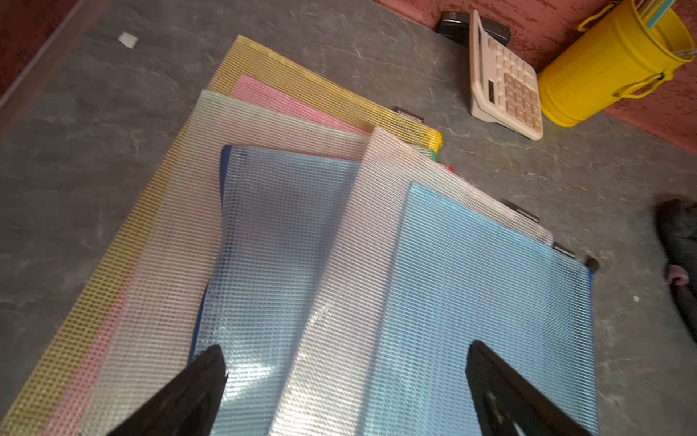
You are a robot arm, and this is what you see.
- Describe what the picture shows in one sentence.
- Several mesh-textured pouches in different colours lie overlapping on a grey surface, with a pale calculator and a yellow bucket-shaped holder behind them and two dark gripper fingers at the bottom edge.
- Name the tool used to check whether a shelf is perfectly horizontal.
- A spirit level
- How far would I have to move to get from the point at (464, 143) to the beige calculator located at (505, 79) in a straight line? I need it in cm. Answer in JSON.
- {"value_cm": 11}
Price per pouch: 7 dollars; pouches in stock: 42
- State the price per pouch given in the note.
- The price per pouch is 7 dollars.
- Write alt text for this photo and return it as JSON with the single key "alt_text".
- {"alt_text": "Overlapping mesh-textured zip pouches in blue, white, pink and yellow on a dark grey surface, with a calculator and a yellow bucket-shaped holder near a red wall."}
